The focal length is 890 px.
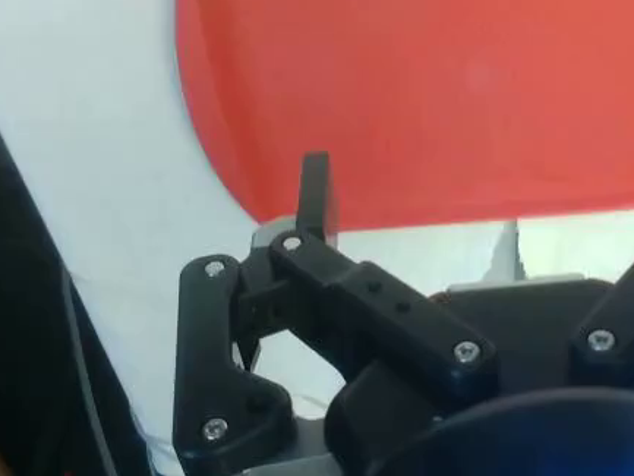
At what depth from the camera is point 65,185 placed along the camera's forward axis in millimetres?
702

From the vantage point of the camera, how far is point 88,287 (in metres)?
0.78

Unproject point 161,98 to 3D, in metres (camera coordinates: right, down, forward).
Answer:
(-0.109, -0.097, 0.637)

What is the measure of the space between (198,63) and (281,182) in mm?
124

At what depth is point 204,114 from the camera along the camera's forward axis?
1.995 feet

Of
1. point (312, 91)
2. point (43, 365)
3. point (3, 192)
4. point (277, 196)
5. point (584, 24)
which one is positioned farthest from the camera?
point (3, 192)

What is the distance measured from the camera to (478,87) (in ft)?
2.00

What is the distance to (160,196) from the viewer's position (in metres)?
0.70

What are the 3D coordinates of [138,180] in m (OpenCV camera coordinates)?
(-0.136, -0.043, 0.691)

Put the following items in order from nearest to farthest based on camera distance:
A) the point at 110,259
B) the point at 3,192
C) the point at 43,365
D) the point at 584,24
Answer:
the point at 584,24
the point at 110,259
the point at 43,365
the point at 3,192

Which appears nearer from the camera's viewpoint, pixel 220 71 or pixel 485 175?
pixel 220 71

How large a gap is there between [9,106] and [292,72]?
0.680ft

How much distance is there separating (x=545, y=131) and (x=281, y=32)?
0.649ft

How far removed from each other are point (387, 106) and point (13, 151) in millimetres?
282

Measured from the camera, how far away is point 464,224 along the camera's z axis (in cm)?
69.8

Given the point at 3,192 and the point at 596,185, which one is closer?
the point at 596,185

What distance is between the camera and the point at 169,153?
670 mm

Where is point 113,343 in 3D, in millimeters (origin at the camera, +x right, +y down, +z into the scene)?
(-187, 98, 831)

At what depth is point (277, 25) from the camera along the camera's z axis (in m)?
0.59

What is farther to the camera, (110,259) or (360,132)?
(110,259)

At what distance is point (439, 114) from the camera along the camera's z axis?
0.63m

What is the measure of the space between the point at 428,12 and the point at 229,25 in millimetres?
128

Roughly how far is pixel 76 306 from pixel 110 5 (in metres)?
0.41
